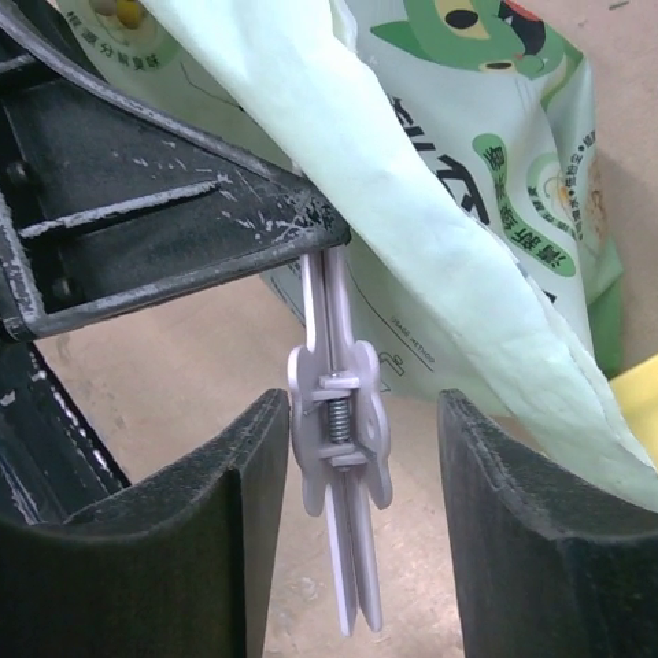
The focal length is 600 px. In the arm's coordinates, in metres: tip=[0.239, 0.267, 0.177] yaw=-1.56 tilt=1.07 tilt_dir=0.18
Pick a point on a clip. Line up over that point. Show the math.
Clip: pixel (339, 428)
Spot straight below the gripper: (365, 399)
Offset right in the picture ≈ -0.008 m
Offset up in the picture ≈ -0.007 m
Picture right, in the arm's axes = (cos(yaw), sin(yaw)) = (cos(-1.56), sin(-1.56)) = (0.011, -1.000)
Picture up, in the arm's axes = (-sin(yaw), cos(yaw)) = (1.000, 0.011)
Move = offset right × picture right + offset up × picture up = -0.008 × (0.011, -1.000) + (-0.007) × (1.000, 0.011) = (-0.007, 0.008) m
Goal = tip + move = (0.239, 0.267) + (-0.007, 0.008) = (0.232, 0.275) m
Distance to move = √((-0.007)² + 0.008²) = 0.011 m
Lined up before moving (within 0.02 m)? 0.011 < 0.02, so yes
